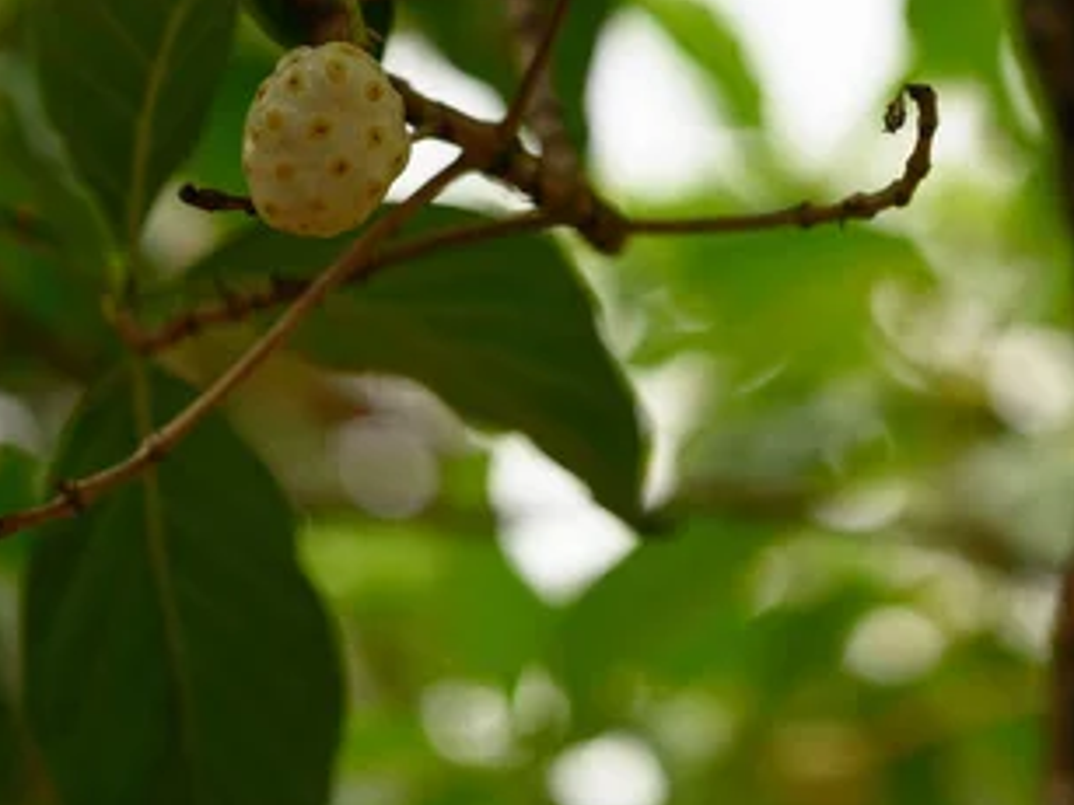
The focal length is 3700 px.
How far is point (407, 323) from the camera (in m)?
1.30
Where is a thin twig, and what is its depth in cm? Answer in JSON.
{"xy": [190, 414], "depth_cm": 101.1}
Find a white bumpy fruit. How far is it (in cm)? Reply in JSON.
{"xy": [323, 141], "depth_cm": 94.6}
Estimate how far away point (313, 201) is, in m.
0.95
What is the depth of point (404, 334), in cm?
130.7
